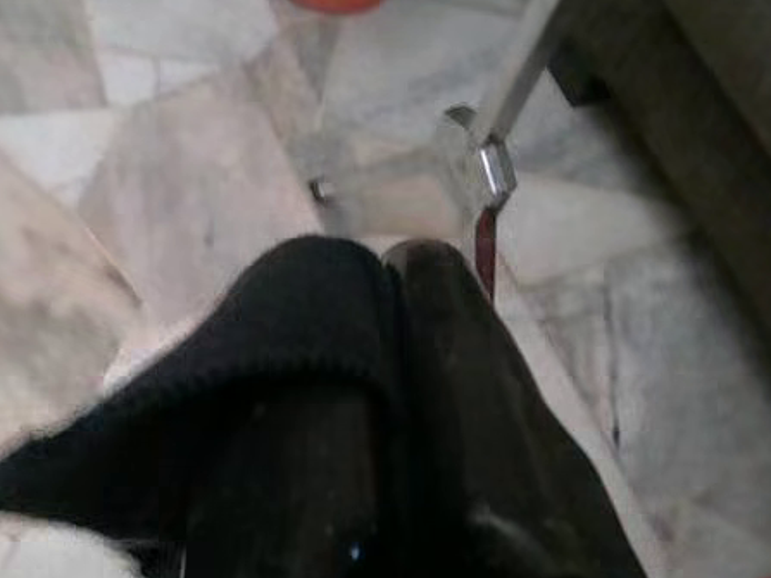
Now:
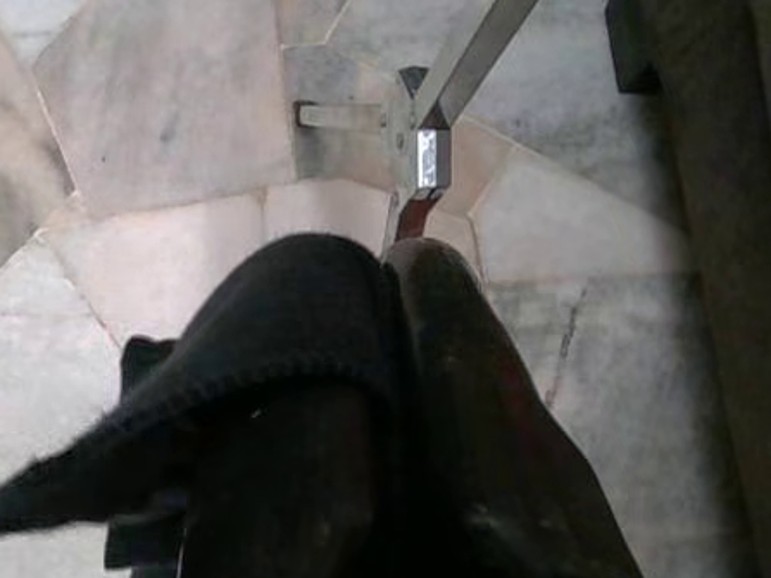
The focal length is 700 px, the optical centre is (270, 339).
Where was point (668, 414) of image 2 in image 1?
[717, 358]
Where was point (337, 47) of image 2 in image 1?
[328, 130]
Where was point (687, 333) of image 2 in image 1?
[705, 285]
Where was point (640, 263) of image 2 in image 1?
[643, 236]
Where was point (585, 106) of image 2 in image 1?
[549, 124]
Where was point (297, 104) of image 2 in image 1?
[311, 183]
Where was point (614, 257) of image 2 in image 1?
[620, 239]
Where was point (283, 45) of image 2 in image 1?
[284, 140]
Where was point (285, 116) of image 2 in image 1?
[304, 196]
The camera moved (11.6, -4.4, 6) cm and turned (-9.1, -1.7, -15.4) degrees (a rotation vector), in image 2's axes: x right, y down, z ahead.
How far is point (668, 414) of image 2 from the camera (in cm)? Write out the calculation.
Same point in image 1: (717, 358)
Lens distortion: small
Corrected for the turn = (717, 358) rotated by (9.1, 1.7, 15.4) degrees = (737, 370)
Disparity in x = 737 - 668 = 69 px
Pixels from centre = 737 - 270 = 467 px
Depth = (focal length × move right - pixels from centre × move ahead) / disparity = (700 × 11.6 - 467 × 6) / 69 = (8120 - 2802) / 69 = 5318 / 69 = 77.1 cm
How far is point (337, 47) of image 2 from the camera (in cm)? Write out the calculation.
Same point in image 1: (328, 130)
Lens distortion: small
Corrected for the turn = (328, 130) rotated by (9.1, 1.7, 15.4) degrees = (425, 30)
Disparity in x = 425 - 337 = 88 px
Pixels from centre = 425 - 270 = 155 px
Depth = (focal length × move right - pixels from centre × move ahead) / disparity = (700 × 11.6 - 155 × 6) / 88 = (8120 - 930) / 88 = 7190 / 88 = 81.7 cm
